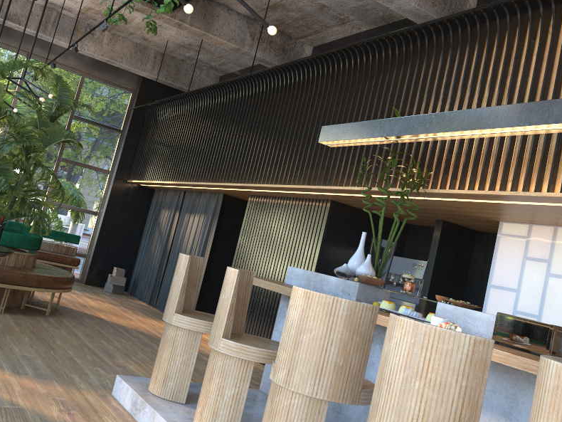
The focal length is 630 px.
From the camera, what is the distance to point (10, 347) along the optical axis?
18.2ft

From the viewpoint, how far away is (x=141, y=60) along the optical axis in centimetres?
1154

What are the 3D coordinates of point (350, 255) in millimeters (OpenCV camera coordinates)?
(806, 509, 7313)

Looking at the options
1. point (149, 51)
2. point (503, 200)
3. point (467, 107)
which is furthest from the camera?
point (149, 51)

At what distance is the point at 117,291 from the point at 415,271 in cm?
653

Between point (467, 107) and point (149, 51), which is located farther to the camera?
point (149, 51)

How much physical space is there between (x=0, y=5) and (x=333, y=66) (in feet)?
20.7

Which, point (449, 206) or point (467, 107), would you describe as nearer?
point (467, 107)

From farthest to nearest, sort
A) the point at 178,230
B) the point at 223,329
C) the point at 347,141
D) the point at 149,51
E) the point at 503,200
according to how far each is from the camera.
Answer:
1. the point at 149,51
2. the point at 178,230
3. the point at 347,141
4. the point at 503,200
5. the point at 223,329

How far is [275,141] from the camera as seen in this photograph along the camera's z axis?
7.52 meters

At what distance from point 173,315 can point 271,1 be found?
507cm

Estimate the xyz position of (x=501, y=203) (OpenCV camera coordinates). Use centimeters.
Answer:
(168, -5, 473)

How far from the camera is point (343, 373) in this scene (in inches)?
119

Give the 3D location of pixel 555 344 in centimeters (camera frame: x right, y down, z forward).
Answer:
(138, 67, 312)

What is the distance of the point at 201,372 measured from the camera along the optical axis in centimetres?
630

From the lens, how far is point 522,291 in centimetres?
529

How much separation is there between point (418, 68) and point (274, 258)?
10.7 feet

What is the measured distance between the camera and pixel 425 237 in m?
7.45

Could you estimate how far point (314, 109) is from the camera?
22.7 ft

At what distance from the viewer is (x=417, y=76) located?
5550mm

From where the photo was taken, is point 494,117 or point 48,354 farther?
point 48,354

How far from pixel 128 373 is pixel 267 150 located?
3207 millimetres

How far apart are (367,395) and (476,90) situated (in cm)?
286
